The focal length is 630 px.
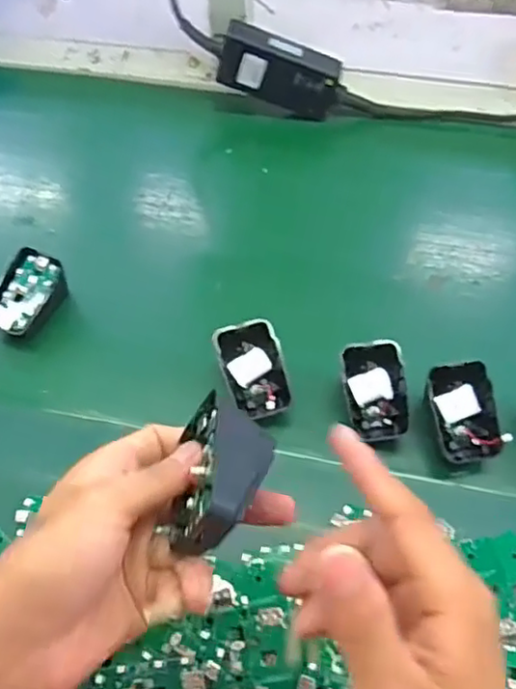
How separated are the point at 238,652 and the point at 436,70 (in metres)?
0.623

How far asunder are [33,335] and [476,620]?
0.401 metres

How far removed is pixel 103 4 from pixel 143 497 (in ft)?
2.408

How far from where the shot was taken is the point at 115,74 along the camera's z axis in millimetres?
715

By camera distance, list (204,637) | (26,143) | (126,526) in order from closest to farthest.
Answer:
1. (126,526)
2. (204,637)
3. (26,143)

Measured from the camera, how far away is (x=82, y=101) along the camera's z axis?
86.2cm

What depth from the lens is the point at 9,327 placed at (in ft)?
1.621

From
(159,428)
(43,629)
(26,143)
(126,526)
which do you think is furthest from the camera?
(26,143)

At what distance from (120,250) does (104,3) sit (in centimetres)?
29.8

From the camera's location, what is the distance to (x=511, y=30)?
0.748 metres

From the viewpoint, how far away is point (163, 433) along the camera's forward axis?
0.314 metres

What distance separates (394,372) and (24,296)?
29.3 centimetres

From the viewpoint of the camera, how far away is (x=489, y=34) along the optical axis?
2.450 ft

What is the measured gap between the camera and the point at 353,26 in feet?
2.501

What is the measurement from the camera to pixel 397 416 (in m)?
0.446

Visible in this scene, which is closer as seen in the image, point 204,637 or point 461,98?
point 204,637

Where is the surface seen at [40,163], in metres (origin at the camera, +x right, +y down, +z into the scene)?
(-0.293, -0.239, 0.875)

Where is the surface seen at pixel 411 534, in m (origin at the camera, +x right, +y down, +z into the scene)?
(0.058, 0.072, 0.234)

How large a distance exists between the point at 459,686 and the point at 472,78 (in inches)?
25.85

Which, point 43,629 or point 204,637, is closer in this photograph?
point 43,629

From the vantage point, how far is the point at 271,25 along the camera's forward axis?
76.7 centimetres

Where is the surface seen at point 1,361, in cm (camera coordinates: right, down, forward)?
(-21.4, 1.6, 52.3)
